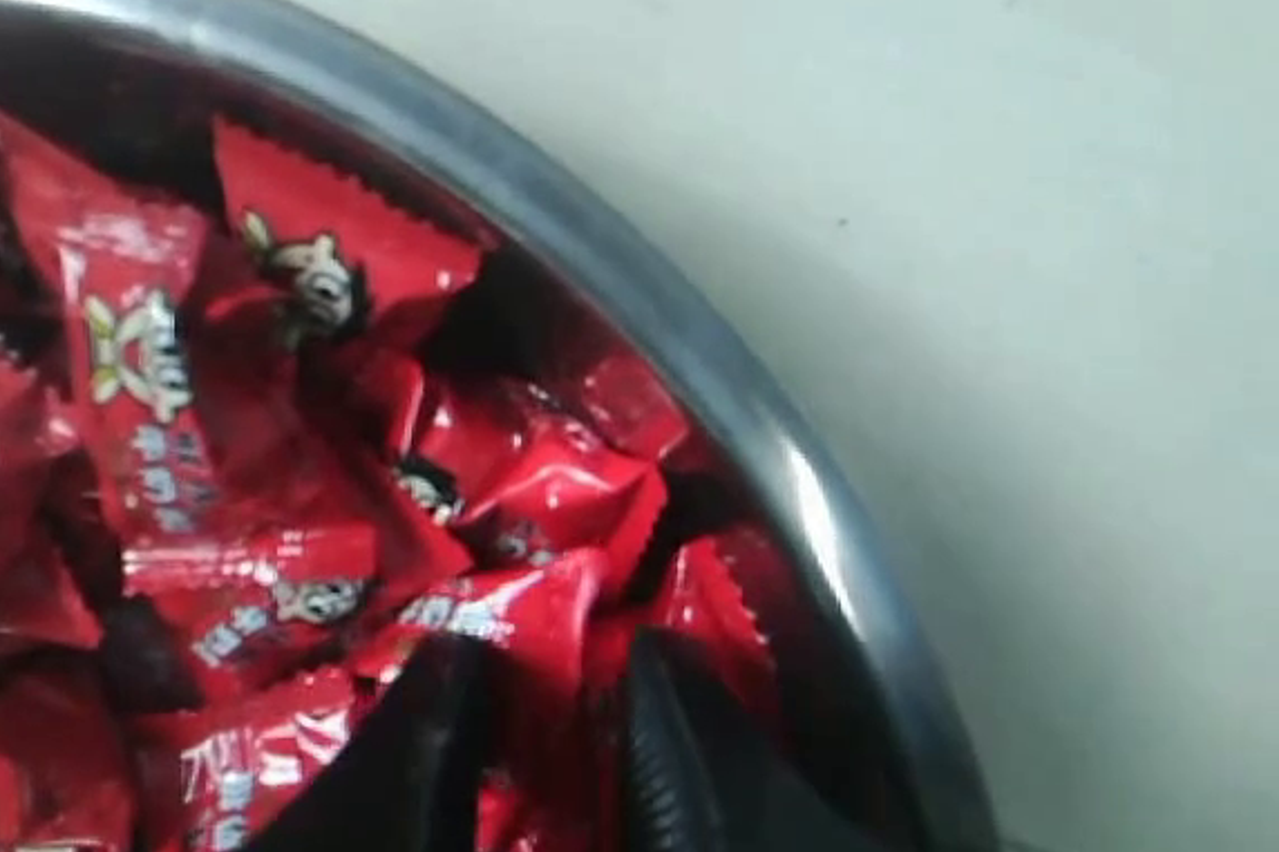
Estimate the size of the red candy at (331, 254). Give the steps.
True size ≈ 2.6 cm
Opposite edges: (225, 194), (439, 315)
Size in pixels = √((439 - 225)² + (315 - 194)²) = 246 px
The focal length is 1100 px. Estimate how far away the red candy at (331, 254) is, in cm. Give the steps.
Depth = focal length · true size / size in pixels = 1100 · 2.6 / 246 = 11.6 cm
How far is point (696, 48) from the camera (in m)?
0.14
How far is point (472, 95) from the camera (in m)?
0.14
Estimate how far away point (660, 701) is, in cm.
9.8
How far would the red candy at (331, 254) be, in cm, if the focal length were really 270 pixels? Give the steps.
Depth = focal length · true size / size in pixels = 270 · 2.6 / 246 = 2.9 cm
